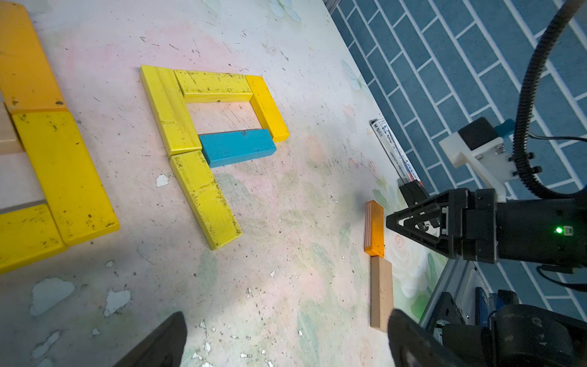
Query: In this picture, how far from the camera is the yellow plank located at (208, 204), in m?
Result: 0.190 m
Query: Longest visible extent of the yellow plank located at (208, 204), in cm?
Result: 8.8 cm
